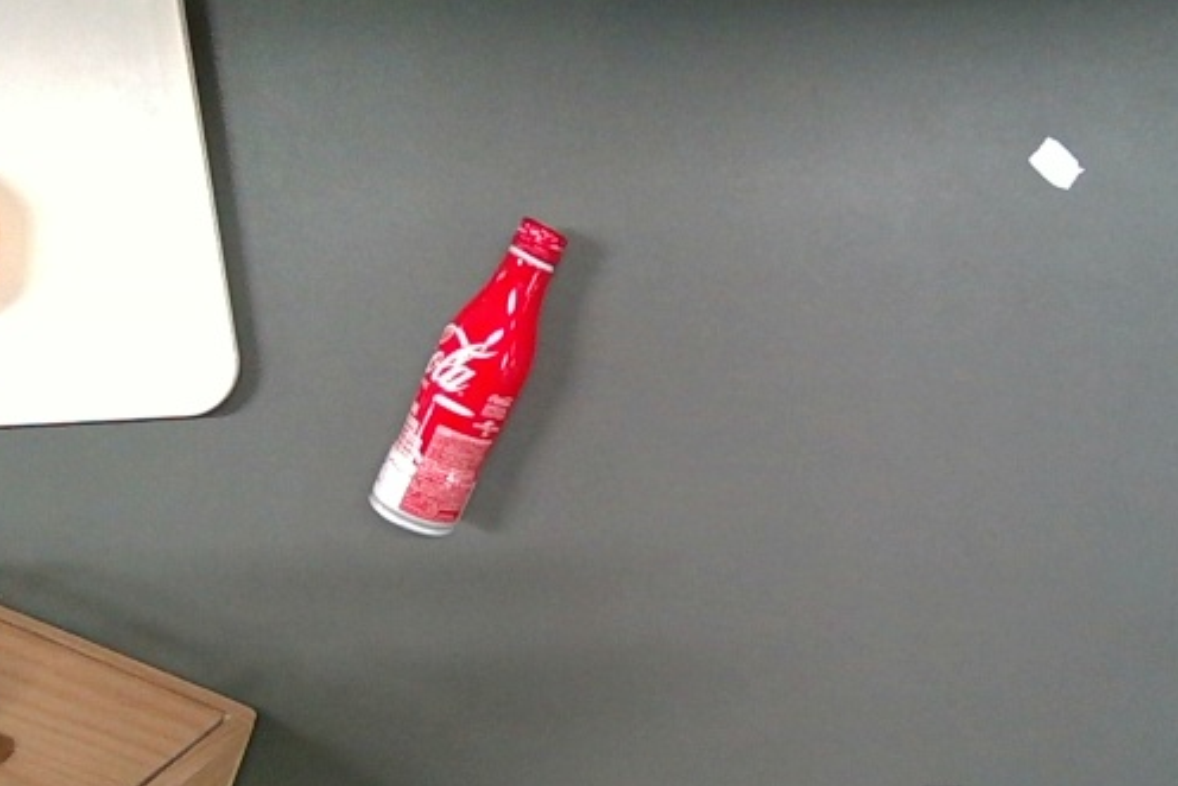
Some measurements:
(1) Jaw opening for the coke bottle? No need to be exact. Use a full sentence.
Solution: The span of the coke bottle from edge to edge is 5 cm.
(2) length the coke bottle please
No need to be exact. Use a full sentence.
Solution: Taking its longest dimension, the coke bottle measures about 18 cm.
